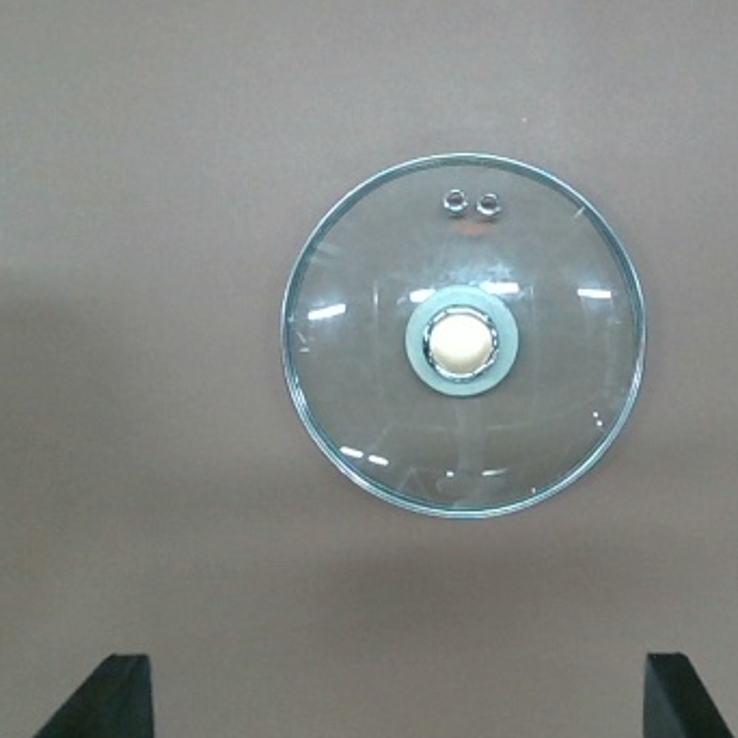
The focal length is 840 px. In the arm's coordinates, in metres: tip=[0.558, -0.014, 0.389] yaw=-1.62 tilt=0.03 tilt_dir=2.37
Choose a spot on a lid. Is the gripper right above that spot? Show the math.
Lid: pixel (462, 303)
Spot straight below the gripper: (450, 391)
Gap right in the image ≈ 0.008 m
Gap up in the image ≈ 0.054 m
Image right, in the arm's axes = (cos(yaw), sin(yaw)) = (cos(-1.62), sin(-1.62)) = (-0.049, -0.999)
Image up, in the arm's axes = (-sin(yaw), cos(yaw)) = (0.999, -0.049)
Move = gap right × image right + gap up × image up = 0.008 × (-0.049, -0.999) + 0.054 × (0.999, -0.049) = (0.054, -0.011) m
Goal = tip + move = (0.558, -0.014) + (0.054, -0.011) = (0.612, -0.025) m
Length of the move = √(0.054² + (-0.011)²) = 0.055 m
Lined up (within 0.02 m)? 0.055 ≥ 0.02, so no
